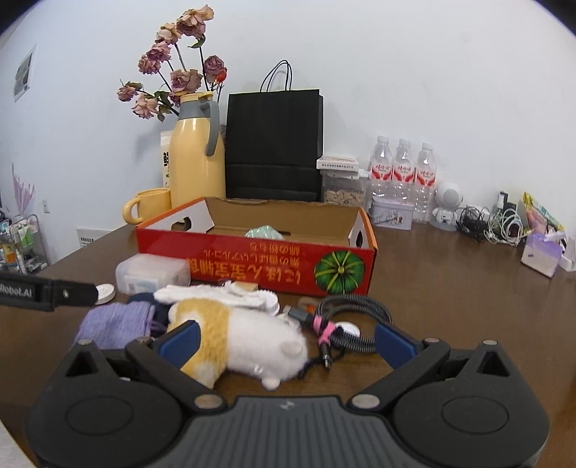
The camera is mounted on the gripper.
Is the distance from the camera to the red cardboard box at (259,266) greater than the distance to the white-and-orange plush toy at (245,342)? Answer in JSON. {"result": true}
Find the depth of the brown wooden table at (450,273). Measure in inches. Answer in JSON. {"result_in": 15.8}
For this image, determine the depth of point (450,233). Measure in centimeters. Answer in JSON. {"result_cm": 61.8}
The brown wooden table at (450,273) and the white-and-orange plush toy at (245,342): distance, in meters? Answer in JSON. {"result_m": 0.375}
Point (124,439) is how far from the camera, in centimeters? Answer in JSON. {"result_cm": 3.7}
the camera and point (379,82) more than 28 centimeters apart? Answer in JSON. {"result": true}
